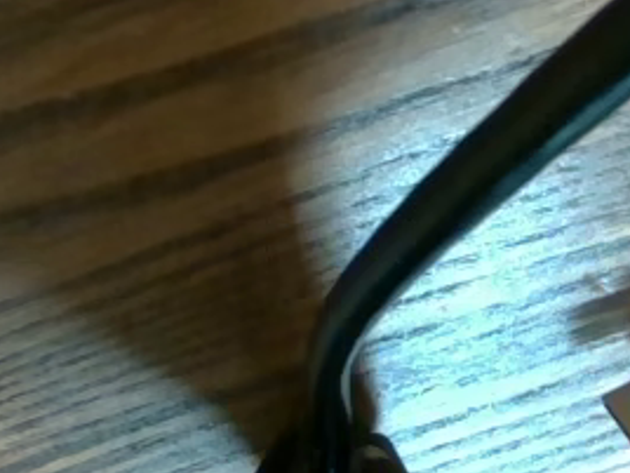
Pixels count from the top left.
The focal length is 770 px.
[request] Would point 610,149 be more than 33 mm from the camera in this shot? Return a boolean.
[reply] true
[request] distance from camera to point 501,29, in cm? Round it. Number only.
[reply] 7
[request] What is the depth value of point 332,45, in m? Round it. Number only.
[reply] 0.07
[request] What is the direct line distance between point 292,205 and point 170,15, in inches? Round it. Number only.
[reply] 1
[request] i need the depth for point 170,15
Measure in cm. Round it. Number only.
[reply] 6
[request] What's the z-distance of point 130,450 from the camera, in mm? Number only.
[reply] 94
